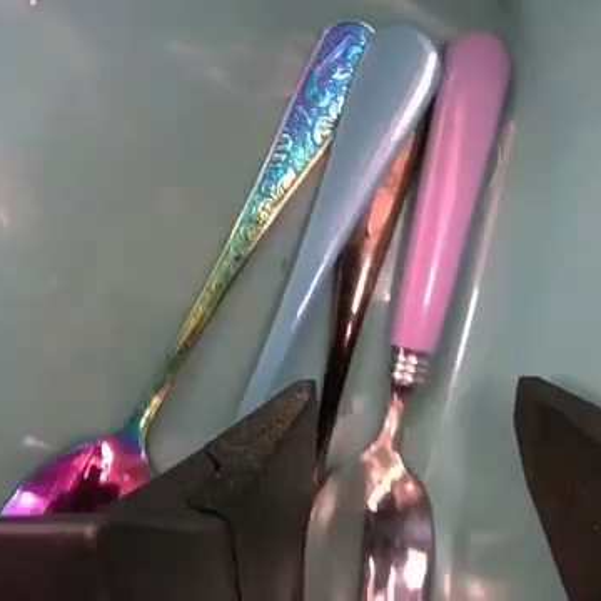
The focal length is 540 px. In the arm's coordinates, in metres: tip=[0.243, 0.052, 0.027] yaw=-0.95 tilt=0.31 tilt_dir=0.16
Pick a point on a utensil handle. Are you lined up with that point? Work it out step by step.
Utensil handle: pixel (394, 82)
Where the gripper would land: (398, 378)
Gap right in the picture: about 0.000 m
Gap up in the picture: about 0.070 m
Picture right, in the arm's axes = (cos(yaw), sin(yaw)) = (cos(-0.95), sin(-0.95)) = (0.582, -0.813)
Picture up, in the arm's axes = (-sin(yaw), cos(yaw)) = (0.813, 0.582)
Move = gap right * picture right + gap up * picture up = 0.000 * (0.582, -0.813) + 0.070 * (0.813, 0.582) = (0.057, 0.041) m
Goal = tip + move = (0.243, 0.052) + (0.057, 0.041) = (0.300, 0.093) m
Length of the move = sqrt(0.057^2 + 0.041^2) = 0.070 m
Lined up (within 0.02 m)? 0.070 >= 0.02, so no
